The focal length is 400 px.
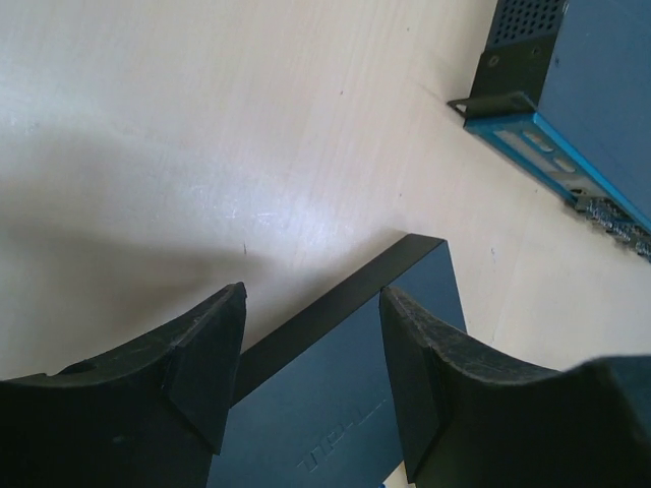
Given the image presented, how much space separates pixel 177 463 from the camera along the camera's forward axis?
0.084m

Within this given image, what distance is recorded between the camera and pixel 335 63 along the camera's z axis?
17.4 centimetres

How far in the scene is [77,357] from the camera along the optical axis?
13.3 centimetres

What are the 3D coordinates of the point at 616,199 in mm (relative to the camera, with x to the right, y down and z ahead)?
(206, -36, 280)

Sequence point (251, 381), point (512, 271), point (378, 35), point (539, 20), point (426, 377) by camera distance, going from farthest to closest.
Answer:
point (512, 271), point (539, 20), point (378, 35), point (251, 381), point (426, 377)

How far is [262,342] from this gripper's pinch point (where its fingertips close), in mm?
40

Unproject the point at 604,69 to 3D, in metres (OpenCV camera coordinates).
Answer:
(0.164, -0.107, 0.234)

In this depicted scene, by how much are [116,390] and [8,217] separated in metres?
0.089

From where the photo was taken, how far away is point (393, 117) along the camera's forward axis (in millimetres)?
199

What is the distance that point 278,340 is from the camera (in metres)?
0.170

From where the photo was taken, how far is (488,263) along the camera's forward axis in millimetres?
271

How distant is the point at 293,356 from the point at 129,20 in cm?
13.0

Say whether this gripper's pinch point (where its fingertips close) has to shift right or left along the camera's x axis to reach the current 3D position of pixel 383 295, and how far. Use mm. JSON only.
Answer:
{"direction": "right", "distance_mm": 25}

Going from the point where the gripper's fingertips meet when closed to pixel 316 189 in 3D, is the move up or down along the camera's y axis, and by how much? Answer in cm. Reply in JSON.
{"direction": "up", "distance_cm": 4.3}

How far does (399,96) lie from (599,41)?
12.9 cm

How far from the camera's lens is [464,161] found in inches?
9.37

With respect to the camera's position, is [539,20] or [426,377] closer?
[426,377]

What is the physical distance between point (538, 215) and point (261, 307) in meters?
0.235

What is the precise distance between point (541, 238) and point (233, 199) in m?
0.256

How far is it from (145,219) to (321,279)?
8.2cm

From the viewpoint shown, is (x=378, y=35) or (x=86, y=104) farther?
(x=378, y=35)

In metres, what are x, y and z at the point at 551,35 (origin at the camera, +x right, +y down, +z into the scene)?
(0.113, -0.109, 0.200)

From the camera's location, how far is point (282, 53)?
159mm

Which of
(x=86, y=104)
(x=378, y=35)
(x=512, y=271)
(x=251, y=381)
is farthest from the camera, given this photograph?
(x=512, y=271)

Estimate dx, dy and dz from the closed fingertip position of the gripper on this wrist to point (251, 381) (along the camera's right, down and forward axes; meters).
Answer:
(-0.023, 0.034, 0.003)

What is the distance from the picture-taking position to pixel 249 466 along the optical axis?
15.2 cm

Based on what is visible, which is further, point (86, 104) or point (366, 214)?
point (366, 214)
